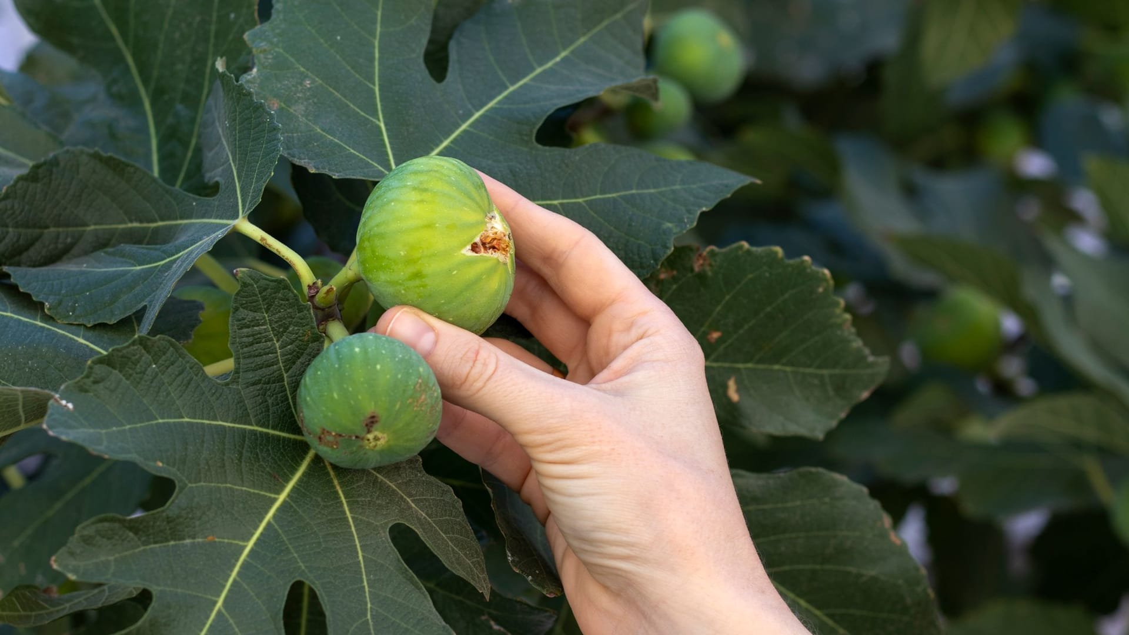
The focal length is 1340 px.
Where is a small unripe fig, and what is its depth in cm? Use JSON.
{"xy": [436, 243], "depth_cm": 33.0}
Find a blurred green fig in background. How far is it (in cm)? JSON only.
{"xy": [959, 329], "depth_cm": 65.4}
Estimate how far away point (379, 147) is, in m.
0.387
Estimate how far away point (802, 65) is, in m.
0.722
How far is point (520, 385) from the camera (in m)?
0.337
